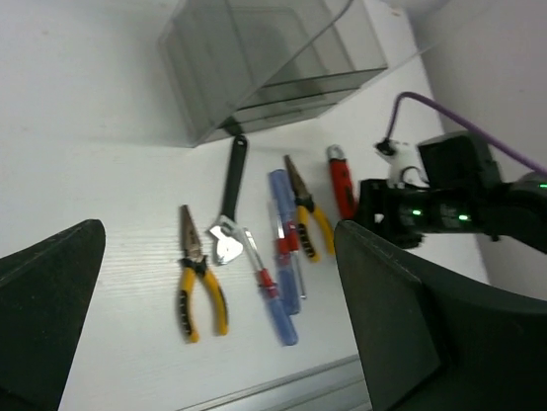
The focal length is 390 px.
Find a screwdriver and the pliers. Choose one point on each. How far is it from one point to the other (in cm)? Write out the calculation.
Screwdriver: pixel (282, 322), depth: about 49.6 cm
Pliers: pixel (195, 263), depth: about 46.4 cm
Difference across the image: about 13.8 cm
Depth difference = 49.6 - 46.4 = 3.2 cm
Straight-line distance = sqrt(difference across the image^2 + depth difference^2) = sqrt(13.8^2 + 3.2^2) = 14.2 cm
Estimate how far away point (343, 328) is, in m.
0.552
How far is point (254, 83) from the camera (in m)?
0.404
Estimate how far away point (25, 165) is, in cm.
41.7
